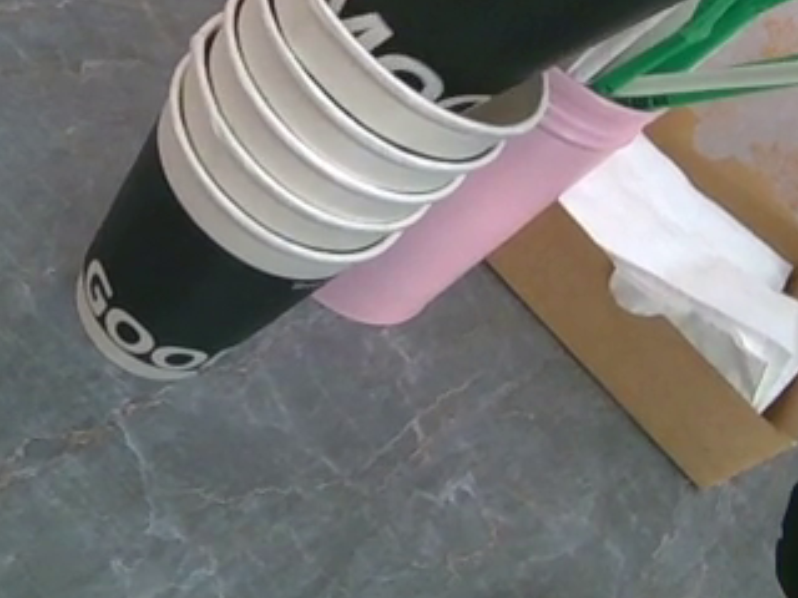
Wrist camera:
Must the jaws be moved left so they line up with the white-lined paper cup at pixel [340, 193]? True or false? false
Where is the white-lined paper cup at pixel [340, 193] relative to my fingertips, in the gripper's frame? right by 1.2 centimeters; down by 5.1 centimeters; forward by 17.0 centimeters
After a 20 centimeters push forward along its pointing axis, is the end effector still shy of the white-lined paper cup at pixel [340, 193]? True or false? false
